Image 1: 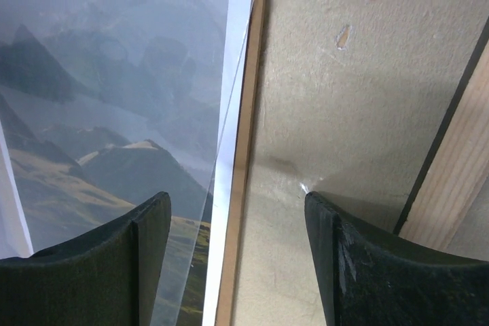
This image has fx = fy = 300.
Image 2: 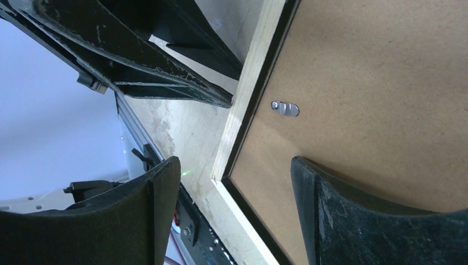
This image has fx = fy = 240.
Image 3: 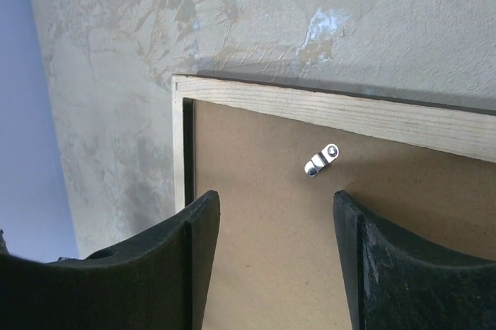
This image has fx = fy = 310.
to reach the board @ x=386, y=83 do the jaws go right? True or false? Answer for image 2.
True
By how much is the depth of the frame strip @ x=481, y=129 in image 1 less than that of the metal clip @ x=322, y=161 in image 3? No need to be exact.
5 cm
